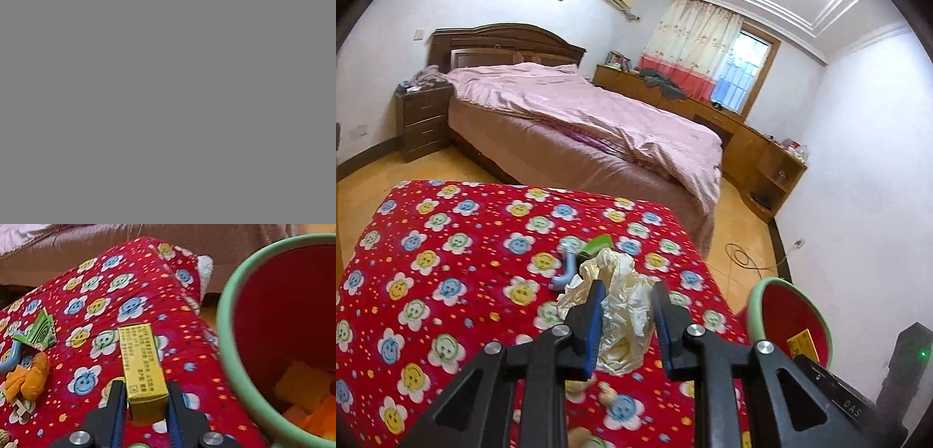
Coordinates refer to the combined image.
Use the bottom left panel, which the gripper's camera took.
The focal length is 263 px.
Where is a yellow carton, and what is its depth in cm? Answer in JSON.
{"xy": [143, 368], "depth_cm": 11.2}
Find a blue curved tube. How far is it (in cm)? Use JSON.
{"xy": [12, 357], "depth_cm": 32.6}
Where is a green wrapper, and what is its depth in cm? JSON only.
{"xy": [41, 332], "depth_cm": 34.6}
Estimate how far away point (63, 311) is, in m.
0.380
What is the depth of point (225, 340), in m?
0.207
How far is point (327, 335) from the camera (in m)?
0.314
